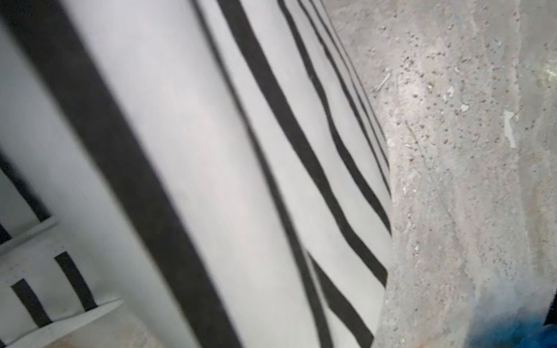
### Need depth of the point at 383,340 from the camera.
Roughly 220 millimetres

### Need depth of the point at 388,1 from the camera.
Roughly 204 millimetres

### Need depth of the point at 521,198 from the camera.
Roughly 232 millimetres

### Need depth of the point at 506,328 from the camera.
Roughly 238 millimetres

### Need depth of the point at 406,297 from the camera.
Roughly 221 millimetres

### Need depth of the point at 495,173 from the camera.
Roughly 227 millimetres

